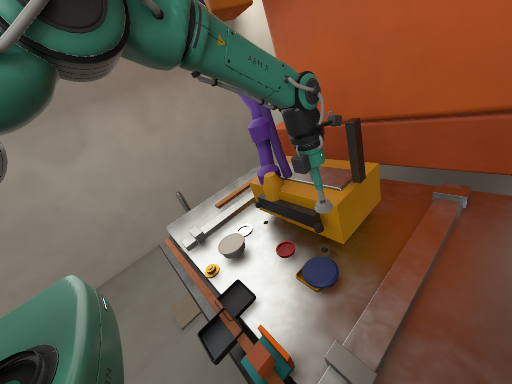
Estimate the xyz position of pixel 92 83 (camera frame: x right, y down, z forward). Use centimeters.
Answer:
(-166.2, -110.3, 212.8)

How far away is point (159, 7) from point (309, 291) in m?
0.772

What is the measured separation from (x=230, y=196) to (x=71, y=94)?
199.5 centimetres

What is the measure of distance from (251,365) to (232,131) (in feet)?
9.841

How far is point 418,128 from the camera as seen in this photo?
1.025 meters

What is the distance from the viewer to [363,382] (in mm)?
442

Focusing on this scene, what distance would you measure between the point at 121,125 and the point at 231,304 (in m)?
2.414

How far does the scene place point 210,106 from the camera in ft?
9.577

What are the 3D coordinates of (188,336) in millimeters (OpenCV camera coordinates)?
(-517, 1106, 1602)

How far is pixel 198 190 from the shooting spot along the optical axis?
3.049m

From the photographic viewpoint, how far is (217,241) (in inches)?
43.78

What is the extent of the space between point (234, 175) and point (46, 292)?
3.064m

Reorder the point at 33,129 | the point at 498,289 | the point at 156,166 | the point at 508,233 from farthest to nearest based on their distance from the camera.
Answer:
the point at 156,166, the point at 33,129, the point at 508,233, the point at 498,289

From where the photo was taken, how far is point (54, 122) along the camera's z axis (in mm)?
2015

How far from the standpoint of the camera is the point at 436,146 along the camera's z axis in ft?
3.317

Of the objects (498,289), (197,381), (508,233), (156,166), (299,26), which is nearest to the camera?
(498,289)

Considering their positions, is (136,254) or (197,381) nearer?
(197,381)

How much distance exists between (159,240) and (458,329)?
296.9 cm

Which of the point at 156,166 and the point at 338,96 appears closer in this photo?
the point at 338,96

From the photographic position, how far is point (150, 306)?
198.2cm

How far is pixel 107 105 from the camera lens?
7.328 feet

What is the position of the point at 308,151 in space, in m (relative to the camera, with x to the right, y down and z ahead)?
(0.104, -0.081, 0.417)

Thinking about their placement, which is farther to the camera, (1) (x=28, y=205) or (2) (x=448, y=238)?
(1) (x=28, y=205)
